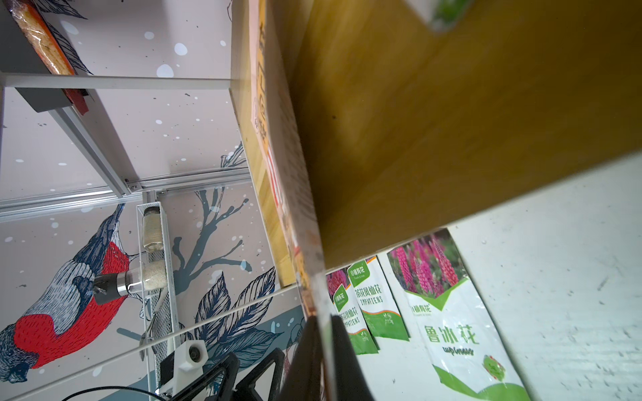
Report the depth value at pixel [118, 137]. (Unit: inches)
21.8 in
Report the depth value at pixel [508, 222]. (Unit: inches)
6.9 in
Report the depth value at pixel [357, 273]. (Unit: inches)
14.5 in
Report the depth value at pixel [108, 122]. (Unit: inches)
20.3 in
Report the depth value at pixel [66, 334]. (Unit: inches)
20.5 in
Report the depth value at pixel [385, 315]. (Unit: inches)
13.1 in
